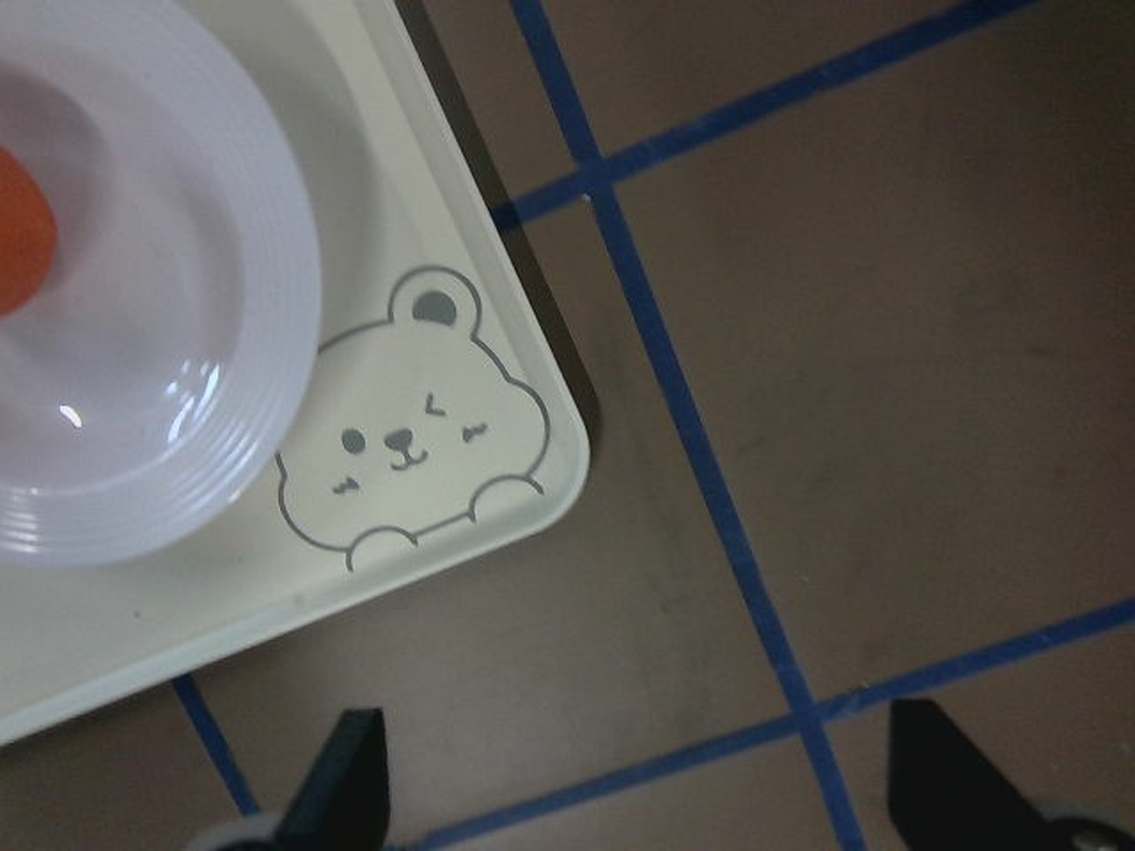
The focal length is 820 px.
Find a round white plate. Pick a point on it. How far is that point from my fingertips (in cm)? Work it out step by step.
Where the fingertips would meet: pixel (631, 722), depth: about 16.0 cm
Round white plate: pixel (155, 364), depth: about 32.6 cm
Forward = object depth - fingertip depth = 32.6 - 16.0 = 16.6 cm
Right of the fingertips: about -17.6 cm
Down from the fingertips: about -8.2 cm
Distance = sqrt(forward^2 + right^2 + down^2) = sqrt(16.6^2 + (-17.6)^2 + (-8.2)^2) = 25.5 cm
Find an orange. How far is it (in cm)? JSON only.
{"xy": [29, 234], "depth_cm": 30.0}
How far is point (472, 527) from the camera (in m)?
0.332
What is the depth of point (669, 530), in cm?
32.9
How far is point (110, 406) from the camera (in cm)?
33.0
